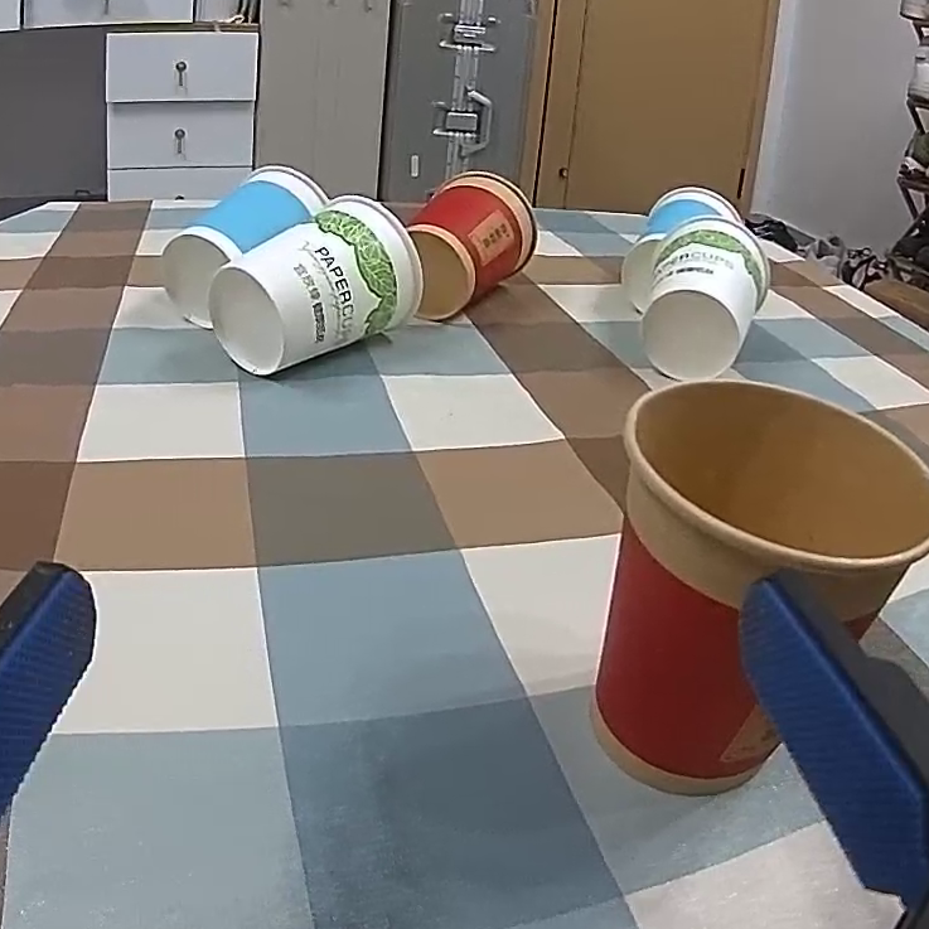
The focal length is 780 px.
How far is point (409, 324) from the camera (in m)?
0.43
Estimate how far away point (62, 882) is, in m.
0.12
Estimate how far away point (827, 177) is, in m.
2.38
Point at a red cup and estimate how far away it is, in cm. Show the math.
Position in the image: (473, 235)
Opposite edges: (431, 199), (495, 287)
Apparent size = √((495 − 431)² + (287 − 199)²) = 109 px
Physical size ≈ 6.2 cm
Depth = focal length × physical size ÷ apparent size = 780 × 6.2 ÷ 109 = 44.4 cm
